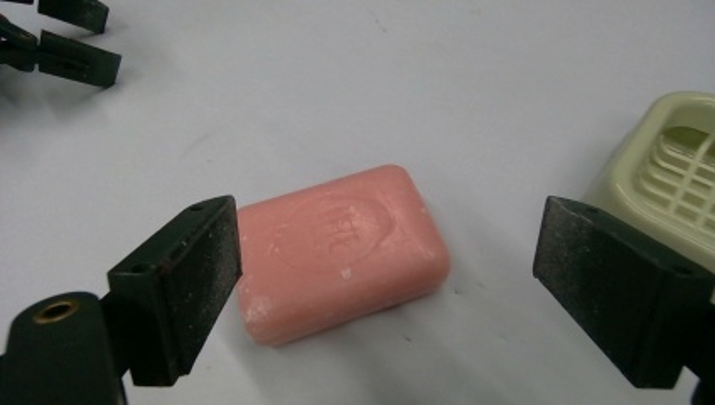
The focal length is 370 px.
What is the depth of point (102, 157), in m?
0.208
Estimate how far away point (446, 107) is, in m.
0.211
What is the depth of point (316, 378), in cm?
13.3
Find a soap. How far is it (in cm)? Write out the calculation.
Position in the image: (343, 248)
Opposite edges: (312, 187), (355, 317)
Size in pixels = √((355 − 312)² + (317 − 187)²) = 137 px
True size ≈ 5.3 cm
Distance from the camera = focal length × true size ÷ size in pixels = 370 × 5.3 ÷ 137 = 14.3 cm
